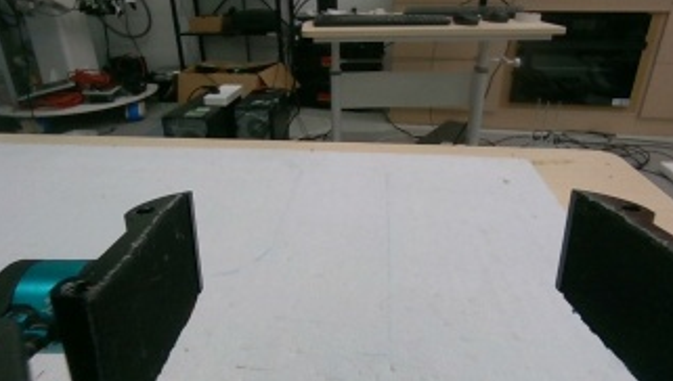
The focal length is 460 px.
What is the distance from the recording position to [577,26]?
2.35 meters

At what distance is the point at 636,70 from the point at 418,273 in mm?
2690

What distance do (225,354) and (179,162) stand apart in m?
0.25

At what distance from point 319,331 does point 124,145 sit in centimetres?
33.1

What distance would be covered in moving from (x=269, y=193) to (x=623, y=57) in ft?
8.62

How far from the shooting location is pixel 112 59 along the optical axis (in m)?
3.14

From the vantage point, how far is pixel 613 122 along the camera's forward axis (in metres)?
2.48

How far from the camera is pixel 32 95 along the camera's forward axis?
2.63 metres

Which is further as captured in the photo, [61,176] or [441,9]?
[441,9]

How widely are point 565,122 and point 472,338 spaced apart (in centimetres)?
265.5

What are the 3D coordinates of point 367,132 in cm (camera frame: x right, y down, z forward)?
(17.6, -32.3, 257.5)

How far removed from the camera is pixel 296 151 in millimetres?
428

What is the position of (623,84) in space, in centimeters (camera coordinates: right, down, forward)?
(151.4, -55.8, 241.3)

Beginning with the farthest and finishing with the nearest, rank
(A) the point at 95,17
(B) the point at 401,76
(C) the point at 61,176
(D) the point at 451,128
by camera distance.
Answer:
(A) the point at 95,17 > (D) the point at 451,128 > (B) the point at 401,76 > (C) the point at 61,176

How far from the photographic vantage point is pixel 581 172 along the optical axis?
0.42 m

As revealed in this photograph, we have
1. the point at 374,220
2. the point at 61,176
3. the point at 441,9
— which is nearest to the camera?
the point at 374,220

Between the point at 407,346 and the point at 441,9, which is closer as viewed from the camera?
the point at 407,346

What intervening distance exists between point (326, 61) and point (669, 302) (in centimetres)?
287.2

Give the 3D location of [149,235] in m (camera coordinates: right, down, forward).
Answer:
(-0.032, 0.008, 0.078)

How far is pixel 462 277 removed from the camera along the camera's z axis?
0.819ft

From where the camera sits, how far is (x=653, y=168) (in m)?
2.12

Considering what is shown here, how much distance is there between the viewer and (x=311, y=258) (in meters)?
0.27

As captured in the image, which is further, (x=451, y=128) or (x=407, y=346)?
(x=451, y=128)
